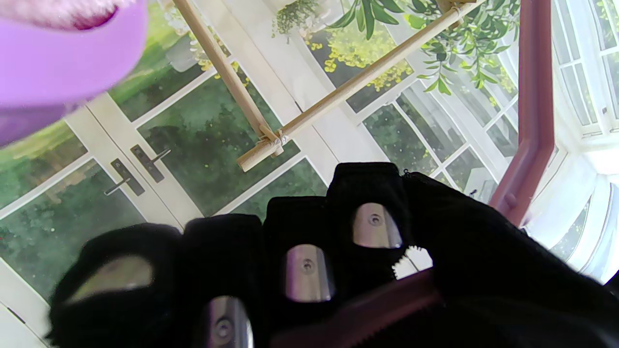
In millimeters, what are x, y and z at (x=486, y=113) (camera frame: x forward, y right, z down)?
(590, 420, -139)

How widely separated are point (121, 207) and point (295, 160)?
1.037 feet

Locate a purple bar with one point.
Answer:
(531, 106)

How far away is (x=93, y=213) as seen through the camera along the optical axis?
45.2cm

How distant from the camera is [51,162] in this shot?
0.438 m

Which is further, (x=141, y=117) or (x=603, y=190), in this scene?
(x=603, y=190)

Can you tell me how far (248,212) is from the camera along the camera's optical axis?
48.6 centimetres

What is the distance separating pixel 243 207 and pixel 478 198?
0.486 metres

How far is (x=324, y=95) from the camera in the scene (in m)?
0.520

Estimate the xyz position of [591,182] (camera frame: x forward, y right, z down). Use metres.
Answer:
(0.628, 0.708, 0.017)

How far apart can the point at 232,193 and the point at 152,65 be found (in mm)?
263

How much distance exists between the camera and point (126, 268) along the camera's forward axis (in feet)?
0.181

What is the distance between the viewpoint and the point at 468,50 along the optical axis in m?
0.596

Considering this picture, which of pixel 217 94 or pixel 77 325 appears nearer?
pixel 77 325

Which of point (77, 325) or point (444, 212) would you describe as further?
point (444, 212)

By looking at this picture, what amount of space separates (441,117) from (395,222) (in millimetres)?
589

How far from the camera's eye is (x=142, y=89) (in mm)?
459

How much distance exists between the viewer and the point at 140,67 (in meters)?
0.457
